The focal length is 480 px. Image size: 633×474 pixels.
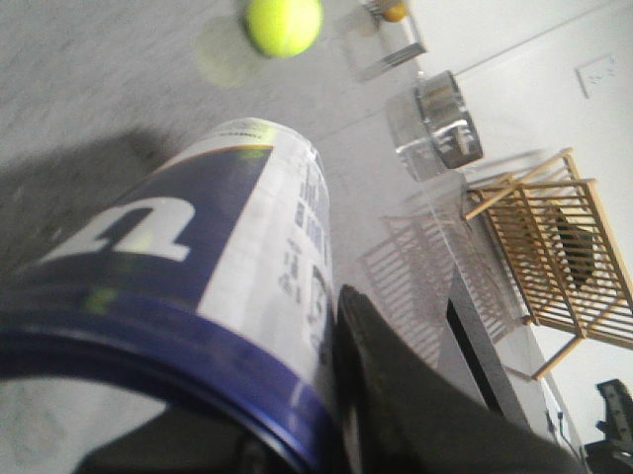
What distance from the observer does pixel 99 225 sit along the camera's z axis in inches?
4.04

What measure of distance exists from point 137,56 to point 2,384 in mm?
248

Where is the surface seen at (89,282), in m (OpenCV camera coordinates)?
(-0.038, 0.011, 0.081)

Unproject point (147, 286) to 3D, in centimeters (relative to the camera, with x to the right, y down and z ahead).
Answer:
(-2.9, 1.2, 8.2)

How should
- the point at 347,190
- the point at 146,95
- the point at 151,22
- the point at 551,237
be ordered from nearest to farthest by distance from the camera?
the point at 146,95
the point at 151,22
the point at 347,190
the point at 551,237

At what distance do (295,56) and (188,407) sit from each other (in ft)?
1.683

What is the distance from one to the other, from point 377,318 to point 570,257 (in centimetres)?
125.8

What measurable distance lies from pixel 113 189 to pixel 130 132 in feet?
0.135

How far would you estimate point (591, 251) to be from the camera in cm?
116.6

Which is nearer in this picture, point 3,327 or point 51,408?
point 3,327

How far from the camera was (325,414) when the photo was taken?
86 mm

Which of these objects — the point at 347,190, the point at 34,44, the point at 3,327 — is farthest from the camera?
the point at 347,190

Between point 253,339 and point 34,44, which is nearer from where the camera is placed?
point 253,339

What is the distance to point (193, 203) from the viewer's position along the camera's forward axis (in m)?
0.113

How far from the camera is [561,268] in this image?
122.5 cm

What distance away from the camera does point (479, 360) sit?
932mm

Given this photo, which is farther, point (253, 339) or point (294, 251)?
point (294, 251)

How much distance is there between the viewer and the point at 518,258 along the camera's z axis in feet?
4.315

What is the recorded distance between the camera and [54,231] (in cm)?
21.4

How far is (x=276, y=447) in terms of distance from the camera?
73mm

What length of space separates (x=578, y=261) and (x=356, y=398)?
50.39 inches

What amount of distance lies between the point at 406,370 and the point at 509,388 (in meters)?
0.966

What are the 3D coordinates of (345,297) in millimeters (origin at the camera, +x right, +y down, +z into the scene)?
(7, 21, 121)
